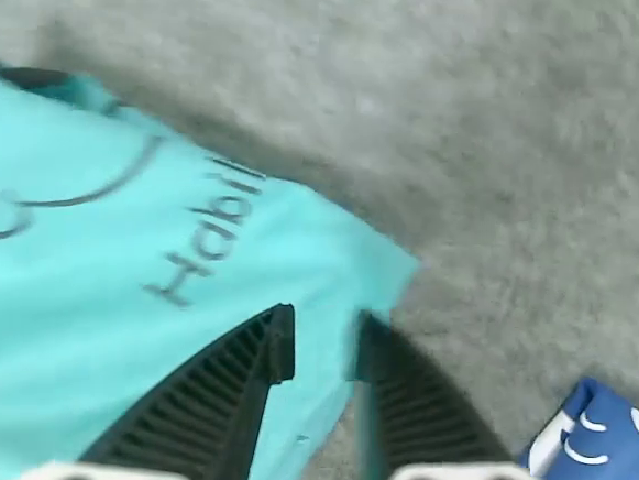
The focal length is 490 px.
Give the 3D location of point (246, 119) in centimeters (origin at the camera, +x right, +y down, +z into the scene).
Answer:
(-2.7, -4.4, 18.4)

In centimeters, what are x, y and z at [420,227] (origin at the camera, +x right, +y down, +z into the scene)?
(4.0, -0.5, 19.6)

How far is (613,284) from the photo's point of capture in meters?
0.206

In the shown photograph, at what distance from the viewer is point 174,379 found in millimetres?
99

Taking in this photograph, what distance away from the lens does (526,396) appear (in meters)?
0.216

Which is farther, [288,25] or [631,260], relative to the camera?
[631,260]

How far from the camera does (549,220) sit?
0.648 feet

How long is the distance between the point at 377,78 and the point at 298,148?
0.127 feet

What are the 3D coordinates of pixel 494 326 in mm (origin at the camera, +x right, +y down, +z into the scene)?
(73, 36, 207)

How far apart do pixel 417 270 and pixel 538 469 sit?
0.104 m

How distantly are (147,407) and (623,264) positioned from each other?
194mm

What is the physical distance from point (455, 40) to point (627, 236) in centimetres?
10.6

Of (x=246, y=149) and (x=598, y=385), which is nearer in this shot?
(x=246, y=149)

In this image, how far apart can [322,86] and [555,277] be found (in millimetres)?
122

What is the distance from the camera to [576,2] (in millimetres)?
179

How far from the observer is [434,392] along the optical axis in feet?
0.321

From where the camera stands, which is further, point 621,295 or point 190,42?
point 621,295

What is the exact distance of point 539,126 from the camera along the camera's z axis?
18.9cm

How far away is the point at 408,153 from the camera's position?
0.620 feet

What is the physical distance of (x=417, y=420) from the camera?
0.090 m

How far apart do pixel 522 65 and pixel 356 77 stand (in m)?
0.062
